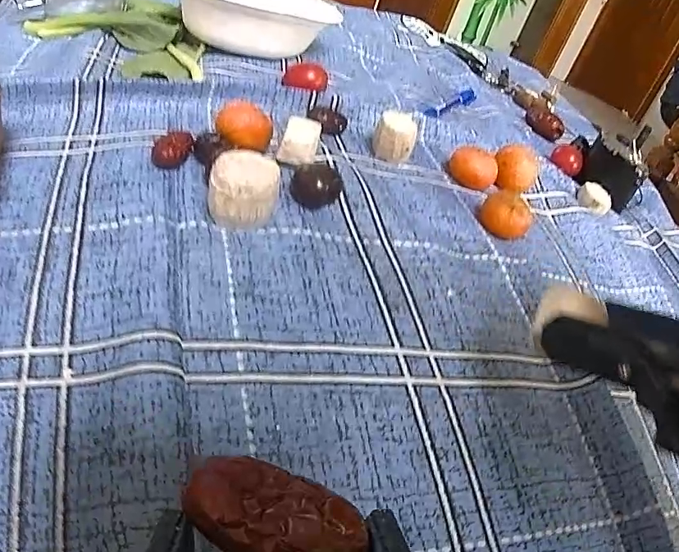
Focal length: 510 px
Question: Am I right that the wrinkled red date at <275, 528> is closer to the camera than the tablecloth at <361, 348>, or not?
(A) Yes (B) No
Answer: A

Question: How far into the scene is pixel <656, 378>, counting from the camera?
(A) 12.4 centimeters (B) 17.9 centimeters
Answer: A

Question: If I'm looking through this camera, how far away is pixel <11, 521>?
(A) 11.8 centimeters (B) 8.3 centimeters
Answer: A

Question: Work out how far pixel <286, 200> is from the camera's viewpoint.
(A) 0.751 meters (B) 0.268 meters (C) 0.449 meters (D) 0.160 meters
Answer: B

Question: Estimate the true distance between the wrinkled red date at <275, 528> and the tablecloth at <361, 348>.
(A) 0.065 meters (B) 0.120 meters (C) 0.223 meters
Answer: B

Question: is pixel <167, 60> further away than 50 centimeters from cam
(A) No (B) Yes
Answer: A

